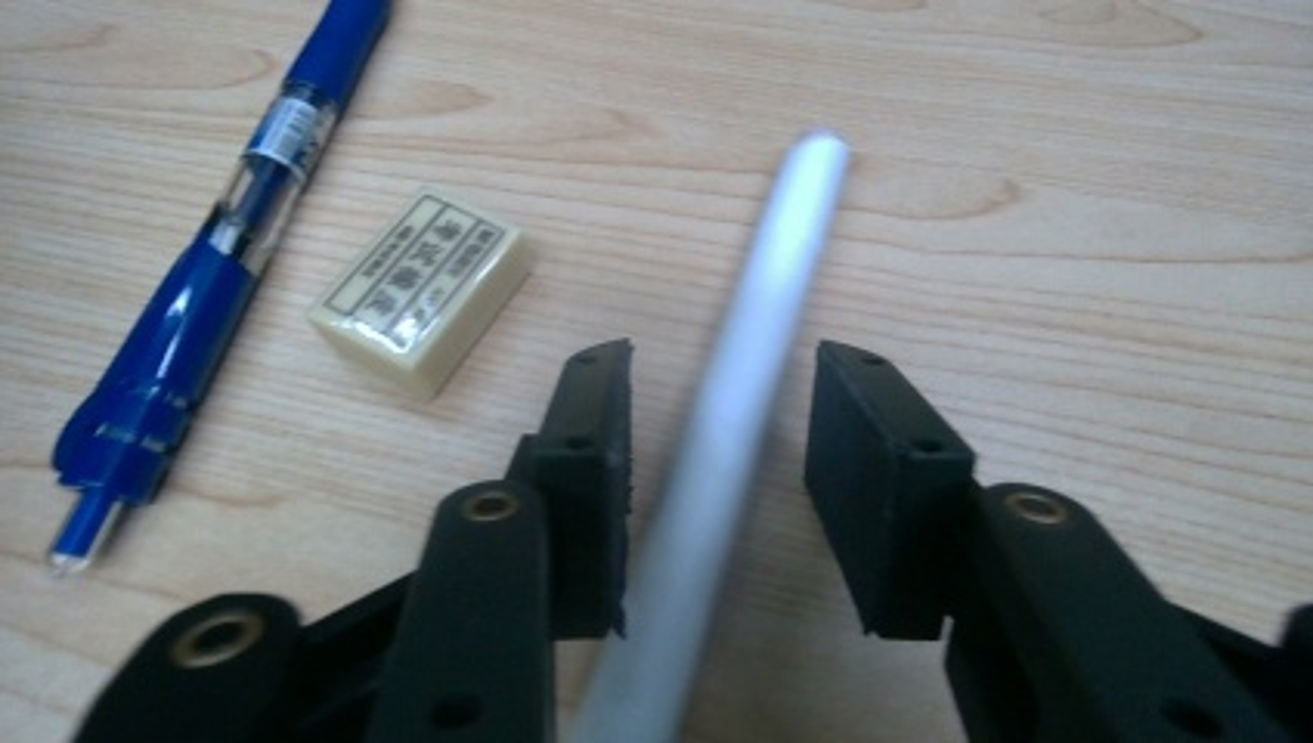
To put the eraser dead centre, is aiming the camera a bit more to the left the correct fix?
yes
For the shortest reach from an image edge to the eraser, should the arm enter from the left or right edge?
left
